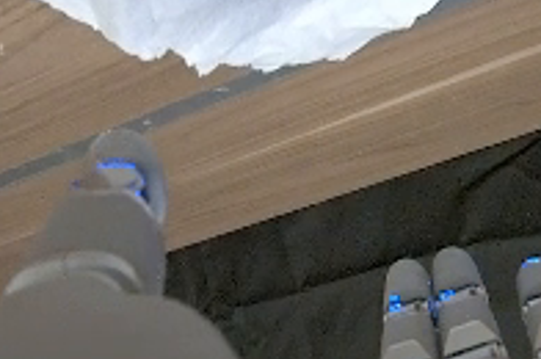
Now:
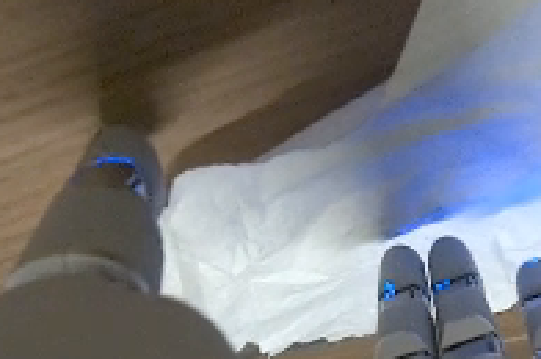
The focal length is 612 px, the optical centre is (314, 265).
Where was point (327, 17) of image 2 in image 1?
out of view
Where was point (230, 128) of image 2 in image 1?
out of view
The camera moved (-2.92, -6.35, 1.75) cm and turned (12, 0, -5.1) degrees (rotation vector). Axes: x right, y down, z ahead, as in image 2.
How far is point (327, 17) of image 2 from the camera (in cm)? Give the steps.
Same point in image 1: out of view, so can't triangulate
Depth ≈ 12.6 cm
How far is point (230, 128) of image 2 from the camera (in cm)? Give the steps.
Same point in image 1: out of view, so can't triangulate
Depth ≈ 15.5 cm
